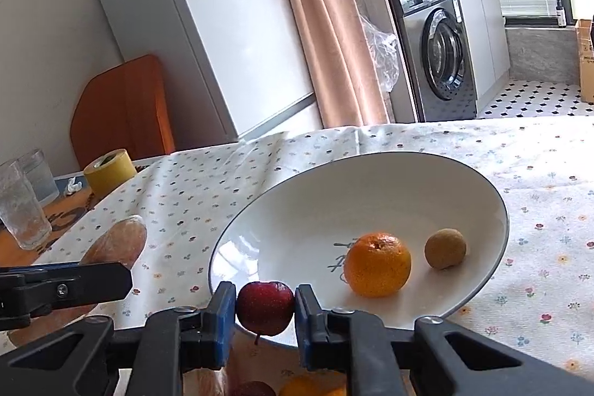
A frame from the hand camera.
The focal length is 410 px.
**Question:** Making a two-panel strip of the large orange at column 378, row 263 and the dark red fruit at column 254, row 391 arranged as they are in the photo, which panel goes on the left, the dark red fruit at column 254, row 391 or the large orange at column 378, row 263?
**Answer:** The dark red fruit

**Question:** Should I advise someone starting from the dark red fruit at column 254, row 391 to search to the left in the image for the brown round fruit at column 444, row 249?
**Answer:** No

